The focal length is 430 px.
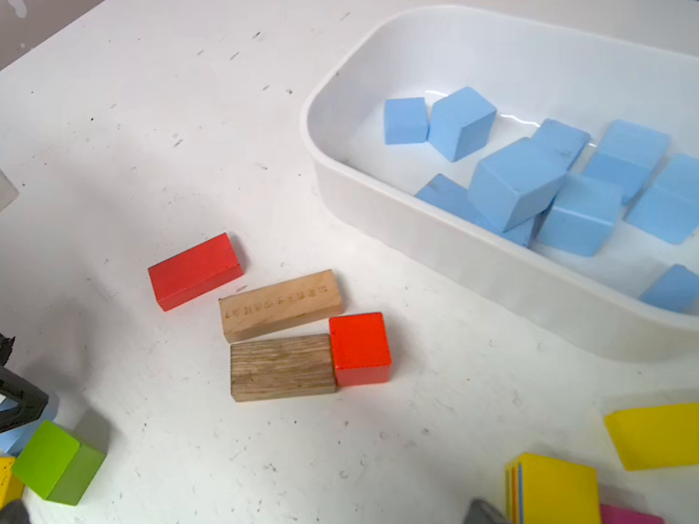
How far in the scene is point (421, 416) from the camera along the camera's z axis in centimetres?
24.7

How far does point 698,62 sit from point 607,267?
4.39 inches

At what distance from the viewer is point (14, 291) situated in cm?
28.0

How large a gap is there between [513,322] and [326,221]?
131 millimetres

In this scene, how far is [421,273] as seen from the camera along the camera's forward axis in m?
0.29

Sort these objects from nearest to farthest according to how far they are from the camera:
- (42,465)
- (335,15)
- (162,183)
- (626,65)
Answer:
1. (42,465)
2. (626,65)
3. (162,183)
4. (335,15)

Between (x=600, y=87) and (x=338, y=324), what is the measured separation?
222 millimetres

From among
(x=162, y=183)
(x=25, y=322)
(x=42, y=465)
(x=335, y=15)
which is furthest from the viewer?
(x=335, y=15)

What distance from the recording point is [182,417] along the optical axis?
239 millimetres

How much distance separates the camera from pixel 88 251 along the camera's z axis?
30.1 cm

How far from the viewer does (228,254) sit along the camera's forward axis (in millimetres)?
283

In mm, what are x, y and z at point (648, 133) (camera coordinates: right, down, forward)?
(171, -70, 308)

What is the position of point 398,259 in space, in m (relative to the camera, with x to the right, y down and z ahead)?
(0.029, -0.001, 0.301)

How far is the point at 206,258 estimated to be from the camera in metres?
0.28

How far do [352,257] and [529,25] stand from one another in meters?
0.18

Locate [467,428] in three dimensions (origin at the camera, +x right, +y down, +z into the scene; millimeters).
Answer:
(59, 82, 245)

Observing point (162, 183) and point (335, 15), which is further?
point (335, 15)

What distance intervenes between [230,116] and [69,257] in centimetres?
18.1

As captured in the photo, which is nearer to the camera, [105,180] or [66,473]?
[66,473]

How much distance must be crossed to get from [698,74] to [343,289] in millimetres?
222

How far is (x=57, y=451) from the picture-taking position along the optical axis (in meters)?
0.20

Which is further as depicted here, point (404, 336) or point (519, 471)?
point (404, 336)

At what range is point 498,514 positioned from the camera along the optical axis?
0.10 meters
